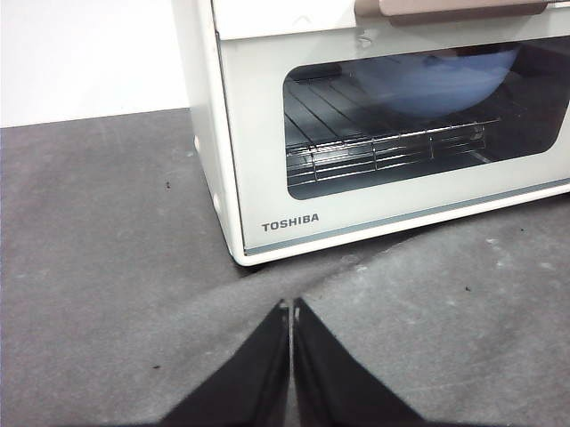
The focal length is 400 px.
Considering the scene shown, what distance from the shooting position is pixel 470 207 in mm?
335

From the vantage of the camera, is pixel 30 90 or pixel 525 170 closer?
pixel 525 170

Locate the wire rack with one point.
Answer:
(383, 147)

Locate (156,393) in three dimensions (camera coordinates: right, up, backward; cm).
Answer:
(-7.7, -10.3, -23.2)

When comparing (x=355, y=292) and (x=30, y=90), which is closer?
(x=355, y=292)

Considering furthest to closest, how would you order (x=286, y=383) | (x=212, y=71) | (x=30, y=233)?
1. (x=30, y=233)
2. (x=212, y=71)
3. (x=286, y=383)

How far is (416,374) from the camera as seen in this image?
0.237 m

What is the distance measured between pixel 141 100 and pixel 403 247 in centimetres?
49.1

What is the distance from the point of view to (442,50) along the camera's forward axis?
25.3cm

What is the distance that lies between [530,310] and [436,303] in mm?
60

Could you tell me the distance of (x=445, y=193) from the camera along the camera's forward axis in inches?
12.80

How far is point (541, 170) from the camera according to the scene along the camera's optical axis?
0.338 m

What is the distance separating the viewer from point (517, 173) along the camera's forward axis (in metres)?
0.334

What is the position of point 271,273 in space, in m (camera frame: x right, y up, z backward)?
(-0.016, -0.047, -0.315)

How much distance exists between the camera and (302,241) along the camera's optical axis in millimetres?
294

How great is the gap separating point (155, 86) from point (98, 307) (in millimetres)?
435

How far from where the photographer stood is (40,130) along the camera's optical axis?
0.601 m

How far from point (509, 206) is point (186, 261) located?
0.298 m
